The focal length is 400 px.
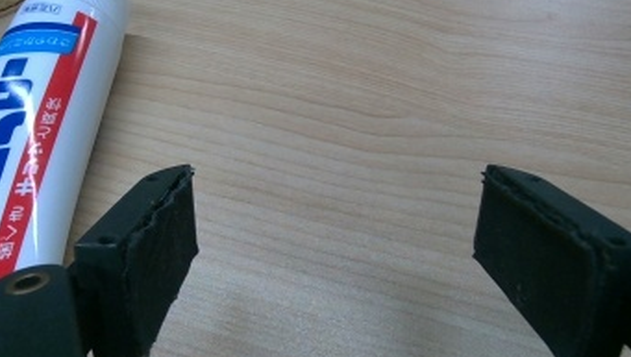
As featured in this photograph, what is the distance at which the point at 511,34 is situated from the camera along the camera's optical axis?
0.201m

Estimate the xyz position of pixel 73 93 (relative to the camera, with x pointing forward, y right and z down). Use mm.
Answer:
(138, -87, -30)

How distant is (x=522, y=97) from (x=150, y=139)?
160mm

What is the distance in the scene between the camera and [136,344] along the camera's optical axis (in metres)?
0.067

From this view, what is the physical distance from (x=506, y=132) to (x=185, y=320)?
0.141 meters

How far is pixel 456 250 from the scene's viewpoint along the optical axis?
138mm

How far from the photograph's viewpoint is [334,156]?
0.518 feet

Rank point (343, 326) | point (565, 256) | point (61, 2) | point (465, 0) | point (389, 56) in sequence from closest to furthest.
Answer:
1. point (565, 256)
2. point (343, 326)
3. point (61, 2)
4. point (389, 56)
5. point (465, 0)

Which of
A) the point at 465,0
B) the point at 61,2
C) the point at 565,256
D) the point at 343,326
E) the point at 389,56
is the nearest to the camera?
the point at 565,256

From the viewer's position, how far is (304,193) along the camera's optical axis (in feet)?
0.488

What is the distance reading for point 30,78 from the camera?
0.437 feet

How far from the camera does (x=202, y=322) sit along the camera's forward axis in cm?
12.3

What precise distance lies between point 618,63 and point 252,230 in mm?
187

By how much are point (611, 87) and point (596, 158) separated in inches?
1.76

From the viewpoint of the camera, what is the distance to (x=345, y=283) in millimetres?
131

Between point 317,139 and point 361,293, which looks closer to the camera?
point 361,293

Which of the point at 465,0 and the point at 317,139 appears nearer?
the point at 317,139

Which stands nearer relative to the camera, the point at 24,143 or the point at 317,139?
the point at 24,143

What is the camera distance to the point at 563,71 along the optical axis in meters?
0.188

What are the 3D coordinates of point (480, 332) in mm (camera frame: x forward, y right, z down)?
(125, 50, 46)

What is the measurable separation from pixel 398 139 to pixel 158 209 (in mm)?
110

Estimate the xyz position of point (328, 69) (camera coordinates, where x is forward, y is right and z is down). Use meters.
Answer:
(0.184, 0.006, -0.050)

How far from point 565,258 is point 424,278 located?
0.213ft
